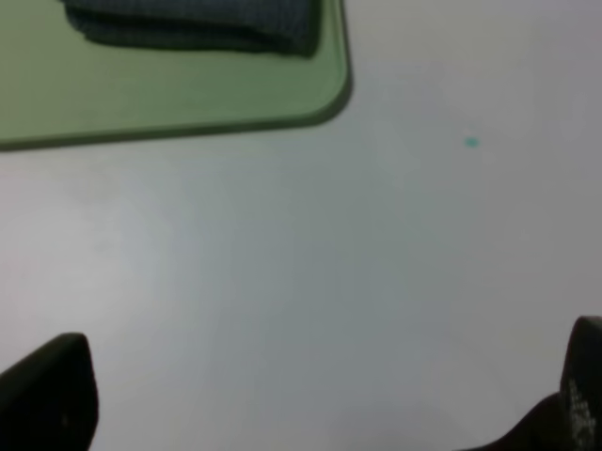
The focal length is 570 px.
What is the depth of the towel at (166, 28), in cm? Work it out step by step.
Physical size ≈ 16.5 cm
Edge pixels: (75, 28), (318, 28)
Apparent size = 318 − 75 = 243 px
Depth = focal length × physical size ÷ apparent size = 570 × 16.5 ÷ 243 = 38.7 cm
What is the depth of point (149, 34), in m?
0.39
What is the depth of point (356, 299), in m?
0.36
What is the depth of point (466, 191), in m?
0.38
